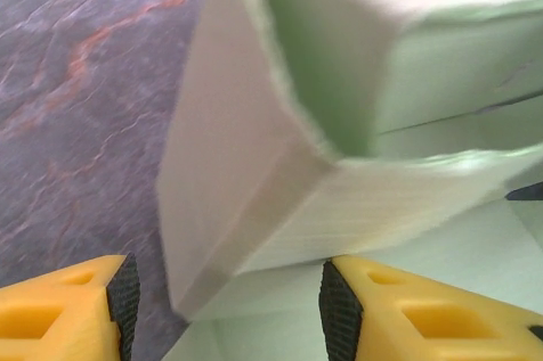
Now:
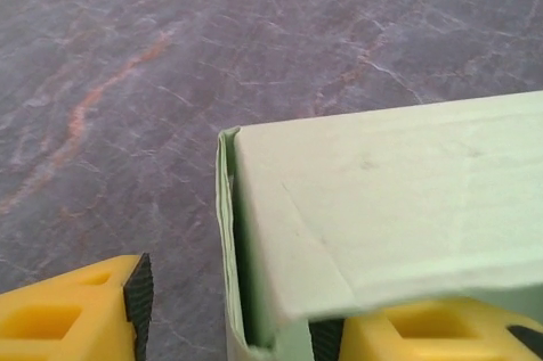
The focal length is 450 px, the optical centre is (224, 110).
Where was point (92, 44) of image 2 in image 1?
out of view
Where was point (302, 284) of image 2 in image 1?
moved
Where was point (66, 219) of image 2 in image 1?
[55, 177]
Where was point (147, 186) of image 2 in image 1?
[155, 156]
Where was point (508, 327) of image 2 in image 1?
on the gripper
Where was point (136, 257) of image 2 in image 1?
on the gripper
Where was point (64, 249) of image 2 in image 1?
[49, 215]
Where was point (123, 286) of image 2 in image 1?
on the gripper
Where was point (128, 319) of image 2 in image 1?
on the gripper
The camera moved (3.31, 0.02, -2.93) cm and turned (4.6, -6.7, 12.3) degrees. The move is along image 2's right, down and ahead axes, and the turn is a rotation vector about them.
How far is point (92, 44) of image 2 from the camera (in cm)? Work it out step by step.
Match in image 1: out of view, so can't triangulate
Depth by eye ≈ 26.1 cm
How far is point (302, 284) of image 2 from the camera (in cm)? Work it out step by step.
Match in image 1: it moved, so can't triangulate
Depth by eye ≈ 7.0 cm
